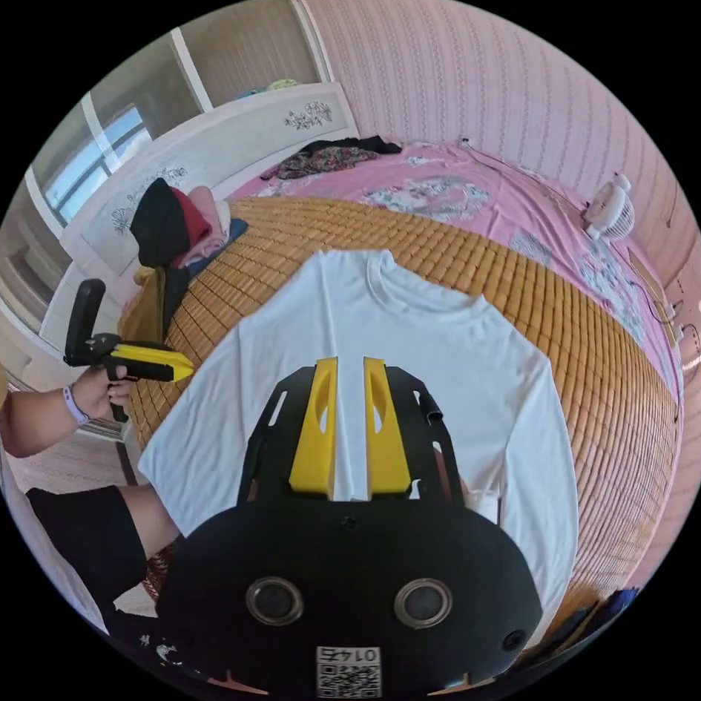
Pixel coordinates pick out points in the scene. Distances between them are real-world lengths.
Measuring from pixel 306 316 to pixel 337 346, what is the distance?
7.9 centimetres

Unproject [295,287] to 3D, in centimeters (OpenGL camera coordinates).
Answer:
(-9.8, 11.3, -35.5)

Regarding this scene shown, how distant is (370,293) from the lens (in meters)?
0.320

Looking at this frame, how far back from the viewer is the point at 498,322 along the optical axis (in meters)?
0.256

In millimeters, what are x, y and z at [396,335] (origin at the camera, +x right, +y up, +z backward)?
(63, 21, -281)

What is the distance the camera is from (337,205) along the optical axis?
0.489 m

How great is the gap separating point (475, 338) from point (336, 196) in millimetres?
562

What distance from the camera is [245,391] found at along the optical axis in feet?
0.931

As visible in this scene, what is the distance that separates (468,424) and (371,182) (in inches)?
28.38

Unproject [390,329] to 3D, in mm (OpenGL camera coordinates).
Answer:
(56, 29, -287)

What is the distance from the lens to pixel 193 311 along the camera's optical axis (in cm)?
39.9

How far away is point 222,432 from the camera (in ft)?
0.852

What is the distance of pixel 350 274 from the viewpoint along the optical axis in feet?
1.140

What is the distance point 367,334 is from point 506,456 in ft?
0.786

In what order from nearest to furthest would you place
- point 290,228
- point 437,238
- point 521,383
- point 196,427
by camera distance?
point 521,383
point 196,427
point 437,238
point 290,228

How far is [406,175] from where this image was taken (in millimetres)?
552

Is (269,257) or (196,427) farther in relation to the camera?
(269,257)

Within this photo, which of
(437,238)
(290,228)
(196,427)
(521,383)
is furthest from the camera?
(290,228)

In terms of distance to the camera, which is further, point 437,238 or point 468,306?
point 437,238

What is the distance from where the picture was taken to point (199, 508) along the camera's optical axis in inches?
8.28

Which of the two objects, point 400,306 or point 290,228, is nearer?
point 400,306

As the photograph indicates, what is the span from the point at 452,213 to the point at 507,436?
489 millimetres

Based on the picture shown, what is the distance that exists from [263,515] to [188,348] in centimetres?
43.9
